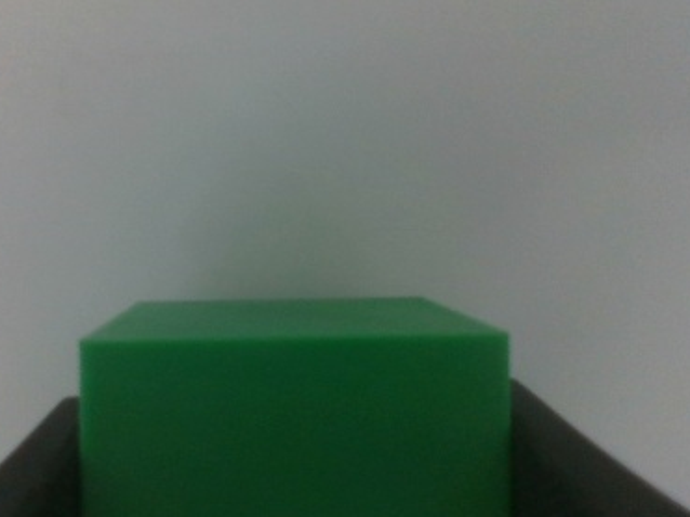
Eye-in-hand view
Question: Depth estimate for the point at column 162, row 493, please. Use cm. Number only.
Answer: 10

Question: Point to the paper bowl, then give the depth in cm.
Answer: No paper bowl visible.

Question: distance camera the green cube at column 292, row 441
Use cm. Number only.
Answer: 10

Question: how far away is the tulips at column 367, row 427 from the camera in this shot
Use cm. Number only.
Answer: Not found.

